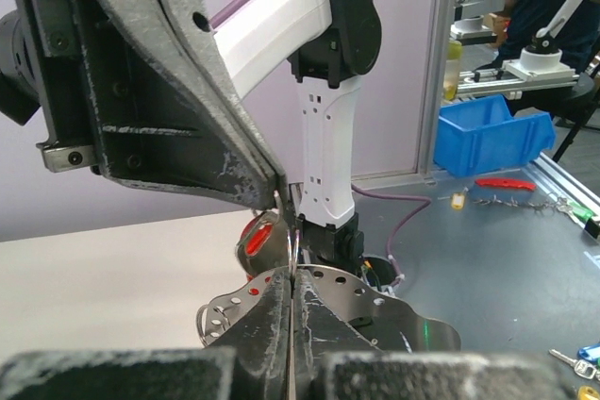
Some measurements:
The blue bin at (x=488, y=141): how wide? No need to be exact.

Approx. 24 cm

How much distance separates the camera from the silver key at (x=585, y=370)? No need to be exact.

Approx. 51 cm

